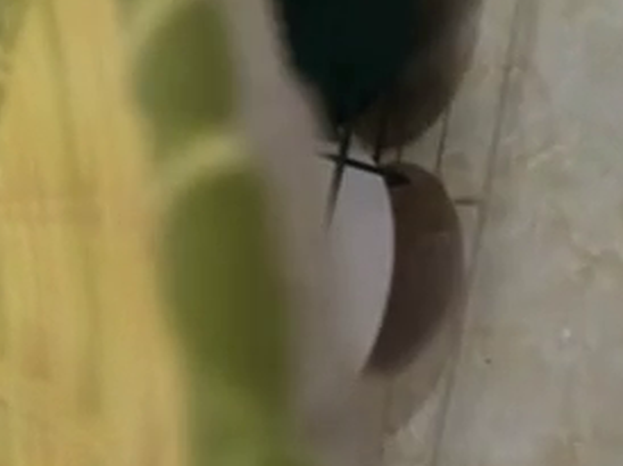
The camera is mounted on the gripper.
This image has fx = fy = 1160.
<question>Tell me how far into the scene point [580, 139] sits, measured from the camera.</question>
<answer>374 mm.</answer>
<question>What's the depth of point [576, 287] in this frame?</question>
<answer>361 mm.</answer>
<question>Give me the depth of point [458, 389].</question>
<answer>398 mm.</answer>
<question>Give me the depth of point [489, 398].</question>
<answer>383 mm.</answer>
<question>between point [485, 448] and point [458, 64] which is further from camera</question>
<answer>Point [458, 64].</answer>
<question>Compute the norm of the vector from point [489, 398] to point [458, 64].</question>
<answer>131 mm.</answer>
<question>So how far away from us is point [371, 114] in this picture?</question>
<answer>482 mm.</answer>
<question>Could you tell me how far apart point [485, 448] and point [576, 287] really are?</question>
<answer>62 mm.</answer>
